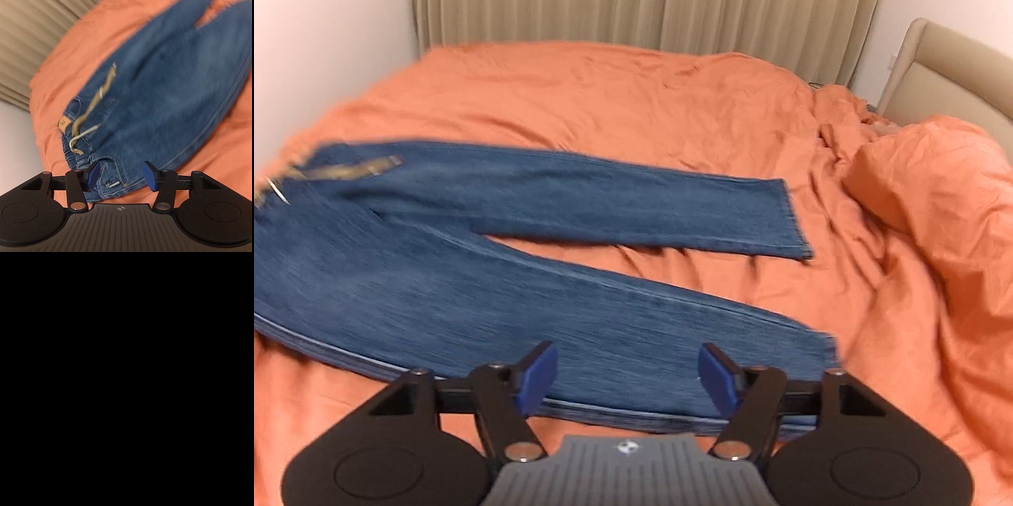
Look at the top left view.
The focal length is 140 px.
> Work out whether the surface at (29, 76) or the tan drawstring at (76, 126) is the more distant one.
surface at (29, 76)
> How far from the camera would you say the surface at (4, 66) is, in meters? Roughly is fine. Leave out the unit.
1.16
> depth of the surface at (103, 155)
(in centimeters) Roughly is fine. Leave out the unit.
32
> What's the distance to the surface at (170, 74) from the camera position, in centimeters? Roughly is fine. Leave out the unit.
32
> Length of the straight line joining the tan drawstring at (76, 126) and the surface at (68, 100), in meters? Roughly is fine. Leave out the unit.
0.18
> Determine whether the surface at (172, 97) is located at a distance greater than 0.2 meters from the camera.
yes
